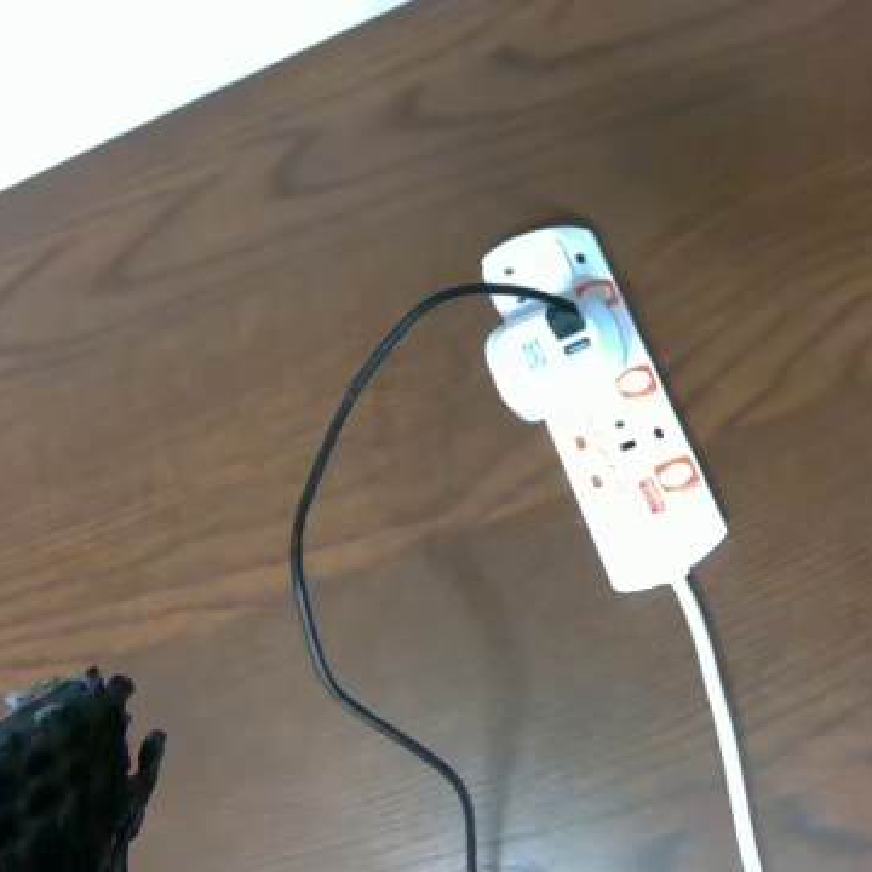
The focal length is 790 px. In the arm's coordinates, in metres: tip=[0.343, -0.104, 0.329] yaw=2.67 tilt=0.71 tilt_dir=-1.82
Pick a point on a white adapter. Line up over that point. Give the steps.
White adapter: pixel (575, 371)
Spot straight below the gripper: (607, 661)
Offset right in the picture ~ -0.009 m
Offset up in the picture ~ 0.140 m
Picture right, in the arm's axes = (cos(yaw), sin(yaw)) = (cos(2.67), sin(2.67)) = (-0.891, 0.454)
Picture up, in the arm's axes = (-sin(yaw), cos(yaw)) = (-0.454, -0.891)
Move = offset right * picture right + offset up * picture up = -0.009 * (-0.891, 0.454) + 0.140 * (-0.454, -0.891) = (-0.056, -0.129) m
Goal = tip + move = (0.343, -0.104) + (-0.056, -0.129) = (0.287, -0.233) m
Distance to move = sqrt((-0.056)**2 + (-0.129)**2) = 0.141 m
Lined up before moving (within 0.02 m)? 0.141 >= 0.02, so no
